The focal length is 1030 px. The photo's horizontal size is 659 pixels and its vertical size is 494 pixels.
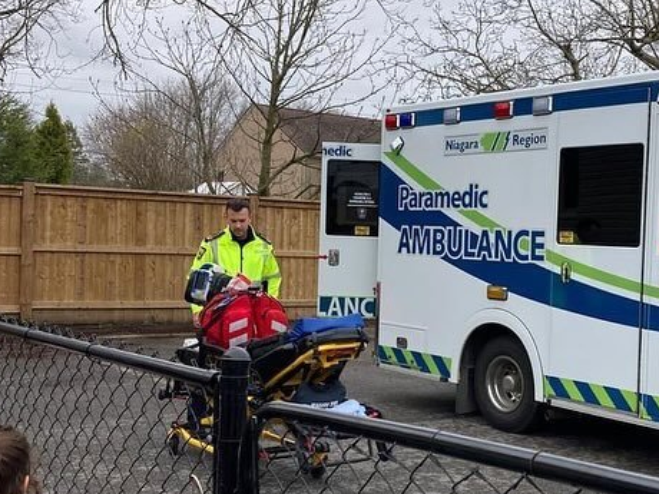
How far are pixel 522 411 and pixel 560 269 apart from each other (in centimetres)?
128

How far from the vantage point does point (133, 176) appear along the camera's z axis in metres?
35.0

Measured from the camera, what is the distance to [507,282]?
8212 millimetres

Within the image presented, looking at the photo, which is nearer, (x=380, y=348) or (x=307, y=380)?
(x=307, y=380)

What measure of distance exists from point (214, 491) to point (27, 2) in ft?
46.2

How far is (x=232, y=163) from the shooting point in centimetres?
3394

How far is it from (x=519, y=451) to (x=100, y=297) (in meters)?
14.1

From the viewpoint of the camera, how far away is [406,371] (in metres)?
9.49

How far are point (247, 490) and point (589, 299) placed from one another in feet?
18.4

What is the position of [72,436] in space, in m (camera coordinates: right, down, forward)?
(-1.83, 1.36, 7.52)

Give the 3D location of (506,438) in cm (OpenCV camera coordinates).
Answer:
(145, 157, 829)

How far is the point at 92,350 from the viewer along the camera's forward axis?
2.98 metres

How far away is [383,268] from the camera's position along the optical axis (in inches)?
377

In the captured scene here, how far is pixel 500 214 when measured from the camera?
824cm

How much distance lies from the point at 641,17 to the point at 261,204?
8.12m

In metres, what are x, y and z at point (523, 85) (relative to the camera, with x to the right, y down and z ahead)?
(3.90, -3.25, 20.40)

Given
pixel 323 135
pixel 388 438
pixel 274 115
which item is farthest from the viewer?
pixel 323 135

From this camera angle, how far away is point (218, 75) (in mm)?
23484

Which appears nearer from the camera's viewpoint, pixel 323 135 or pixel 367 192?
pixel 367 192

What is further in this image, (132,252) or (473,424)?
(132,252)

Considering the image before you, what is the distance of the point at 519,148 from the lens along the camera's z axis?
8100mm

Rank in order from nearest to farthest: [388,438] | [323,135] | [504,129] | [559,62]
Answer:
1. [388,438]
2. [504,129]
3. [559,62]
4. [323,135]

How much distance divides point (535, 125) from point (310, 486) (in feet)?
10.8
